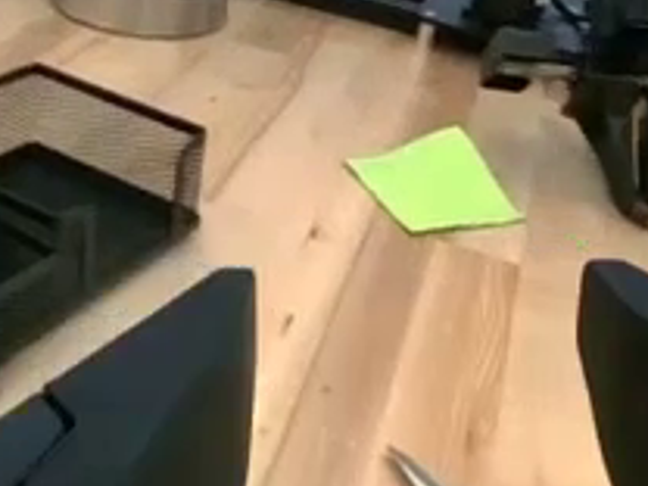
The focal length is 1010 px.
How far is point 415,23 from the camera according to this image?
77.3cm

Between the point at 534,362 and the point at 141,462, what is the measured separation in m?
0.396

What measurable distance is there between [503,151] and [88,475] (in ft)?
1.906

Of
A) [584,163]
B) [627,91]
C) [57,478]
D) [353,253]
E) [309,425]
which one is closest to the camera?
[57,478]

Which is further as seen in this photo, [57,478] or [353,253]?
[353,253]

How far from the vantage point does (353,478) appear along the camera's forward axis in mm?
369

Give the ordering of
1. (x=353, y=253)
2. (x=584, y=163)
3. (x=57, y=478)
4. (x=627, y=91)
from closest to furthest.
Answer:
(x=57, y=478) → (x=353, y=253) → (x=627, y=91) → (x=584, y=163)

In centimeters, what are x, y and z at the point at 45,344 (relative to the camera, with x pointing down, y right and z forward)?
(3.9, -10.8, 39.8)

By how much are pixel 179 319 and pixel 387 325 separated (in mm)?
361

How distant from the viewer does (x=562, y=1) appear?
0.756m

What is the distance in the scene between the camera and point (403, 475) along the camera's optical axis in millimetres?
375

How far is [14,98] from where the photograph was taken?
1.573ft

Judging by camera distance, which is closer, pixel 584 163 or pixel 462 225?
pixel 462 225

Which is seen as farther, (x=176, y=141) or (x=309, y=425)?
(x=176, y=141)

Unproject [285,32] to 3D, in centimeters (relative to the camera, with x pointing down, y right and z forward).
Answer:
(-15.4, -2.8, 72.8)

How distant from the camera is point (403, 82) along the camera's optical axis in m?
0.687

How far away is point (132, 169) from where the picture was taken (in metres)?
0.478

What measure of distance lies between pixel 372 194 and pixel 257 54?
0.184 m

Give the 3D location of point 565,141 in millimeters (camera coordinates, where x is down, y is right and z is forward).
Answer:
(-66, 158, 653)

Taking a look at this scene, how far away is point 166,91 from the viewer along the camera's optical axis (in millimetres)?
608

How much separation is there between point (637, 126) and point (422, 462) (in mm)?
295

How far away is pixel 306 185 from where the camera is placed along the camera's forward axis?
1.779ft
